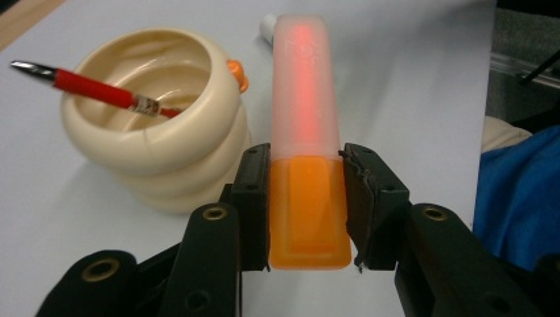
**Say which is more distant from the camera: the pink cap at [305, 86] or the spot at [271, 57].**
spot at [271, 57]

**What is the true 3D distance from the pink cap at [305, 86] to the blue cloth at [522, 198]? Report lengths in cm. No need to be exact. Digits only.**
25

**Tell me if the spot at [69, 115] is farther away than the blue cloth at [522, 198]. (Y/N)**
N

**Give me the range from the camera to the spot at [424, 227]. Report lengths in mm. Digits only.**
65

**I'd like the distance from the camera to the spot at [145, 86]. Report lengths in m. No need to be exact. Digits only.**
0.21

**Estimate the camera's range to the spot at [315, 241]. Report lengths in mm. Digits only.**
76

